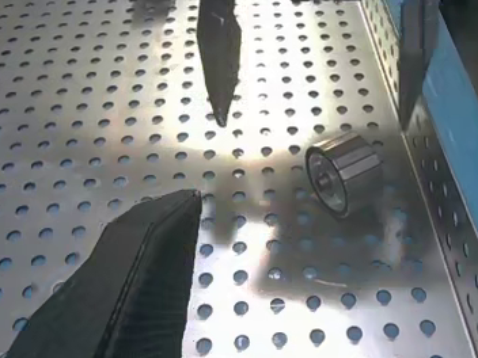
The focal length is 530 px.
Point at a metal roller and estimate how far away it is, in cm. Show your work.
Position in the image: (344, 167)
Edge pixels: (328, 140), (364, 205)
Size in the image = sqrt((364 - 328)^2 + (205 - 140)^2) = 74 px
Actual size ≈ 3.4 cm
Depth = focal length * actual size / size in the image = 530 * 3.4 / 74 = 24.4 cm
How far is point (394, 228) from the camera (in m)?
0.243
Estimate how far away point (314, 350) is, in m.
0.204
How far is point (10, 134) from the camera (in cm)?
28.4
